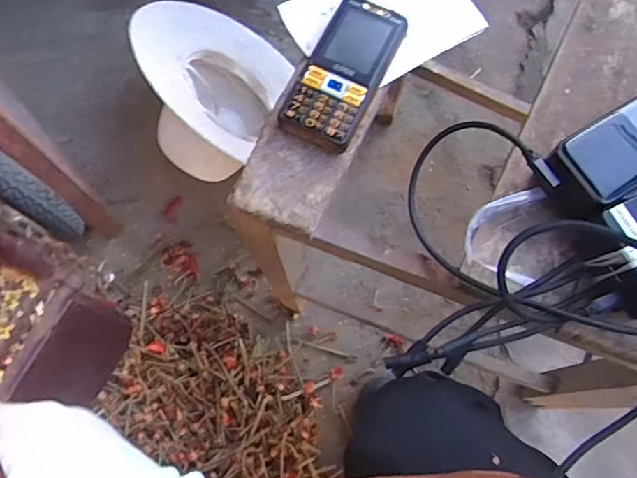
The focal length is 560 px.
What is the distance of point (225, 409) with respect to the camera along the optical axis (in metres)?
0.73

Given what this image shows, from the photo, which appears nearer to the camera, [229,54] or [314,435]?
[314,435]

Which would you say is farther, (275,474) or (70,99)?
(70,99)

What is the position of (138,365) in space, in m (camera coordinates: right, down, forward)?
(-0.240, 0.168, 0.745)

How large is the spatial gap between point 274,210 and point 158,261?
493mm

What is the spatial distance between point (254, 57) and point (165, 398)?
53.9 centimetres

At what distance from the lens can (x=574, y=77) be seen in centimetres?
44.1

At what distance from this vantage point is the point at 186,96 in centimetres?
71.0

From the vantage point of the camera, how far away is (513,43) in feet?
3.02

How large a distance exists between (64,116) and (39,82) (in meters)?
0.08

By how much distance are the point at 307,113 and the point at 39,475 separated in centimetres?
28.1

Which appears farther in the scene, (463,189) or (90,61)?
(90,61)

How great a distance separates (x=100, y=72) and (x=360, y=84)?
70.4 cm

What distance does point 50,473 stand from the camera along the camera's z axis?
25.8 cm

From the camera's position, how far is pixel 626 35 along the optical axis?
44.2 cm

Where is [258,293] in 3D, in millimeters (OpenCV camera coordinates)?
(-89, 82, 831)

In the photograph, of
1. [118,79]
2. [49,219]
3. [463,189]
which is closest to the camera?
[49,219]

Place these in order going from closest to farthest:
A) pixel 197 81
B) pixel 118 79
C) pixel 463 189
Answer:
1. pixel 197 81
2. pixel 463 189
3. pixel 118 79

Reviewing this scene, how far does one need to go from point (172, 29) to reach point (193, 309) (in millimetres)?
402

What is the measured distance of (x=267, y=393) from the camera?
756 mm

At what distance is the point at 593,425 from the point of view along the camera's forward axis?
72.9 centimetres

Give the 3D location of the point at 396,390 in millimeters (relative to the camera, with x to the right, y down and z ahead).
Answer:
(55, 107, 394)

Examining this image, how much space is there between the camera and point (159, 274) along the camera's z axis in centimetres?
85.5
